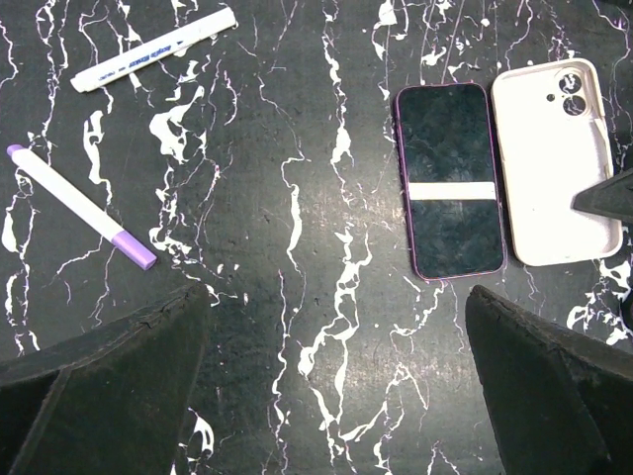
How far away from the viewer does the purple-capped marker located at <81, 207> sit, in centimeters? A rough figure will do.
Somewhere near 30cm.
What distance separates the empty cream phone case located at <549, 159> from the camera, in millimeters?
326mm or so.
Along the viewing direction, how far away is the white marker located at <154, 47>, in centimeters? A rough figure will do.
Maybe 31cm.
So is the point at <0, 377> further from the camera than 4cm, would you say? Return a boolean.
true
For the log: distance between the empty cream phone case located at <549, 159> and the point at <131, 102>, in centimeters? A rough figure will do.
About 32cm apart.
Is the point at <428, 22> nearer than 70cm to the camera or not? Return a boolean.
true
